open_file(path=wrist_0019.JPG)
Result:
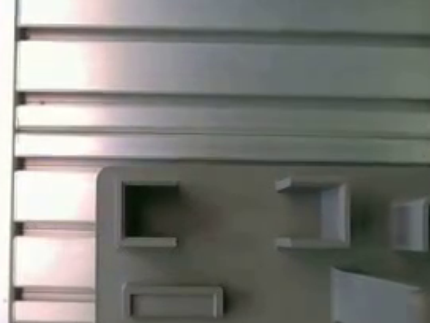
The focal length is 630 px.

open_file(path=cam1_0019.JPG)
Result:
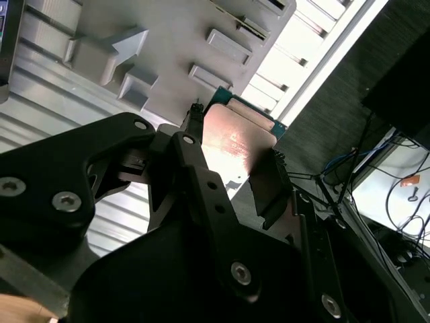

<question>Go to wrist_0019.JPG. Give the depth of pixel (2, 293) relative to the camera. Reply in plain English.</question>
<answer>Pixel (2, 293) has a depth from the camera of 36.7 centimeters.</answer>
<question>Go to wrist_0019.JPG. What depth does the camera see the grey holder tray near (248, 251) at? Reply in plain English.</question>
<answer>The grey holder tray near (248, 251) lies at roughly 37.7 centimeters from the camera.</answer>
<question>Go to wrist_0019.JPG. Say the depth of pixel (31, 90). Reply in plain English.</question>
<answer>Seen from the camera, pixel (31, 90) lies at a depth of 38.3 centimeters.</answer>
